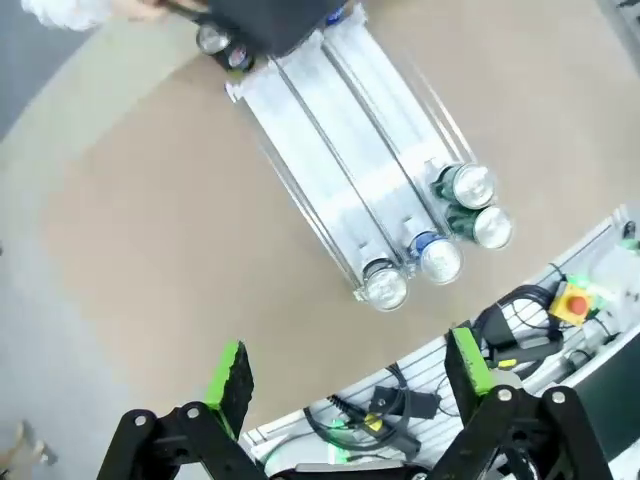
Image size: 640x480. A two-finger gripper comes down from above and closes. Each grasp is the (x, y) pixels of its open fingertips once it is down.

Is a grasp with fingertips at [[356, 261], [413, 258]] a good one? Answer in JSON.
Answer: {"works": false, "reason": "blocked"}

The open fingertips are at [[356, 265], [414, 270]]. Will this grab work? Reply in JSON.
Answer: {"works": false, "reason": "blocked"}

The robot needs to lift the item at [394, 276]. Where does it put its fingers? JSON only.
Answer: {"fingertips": [[362, 301], [407, 266]]}

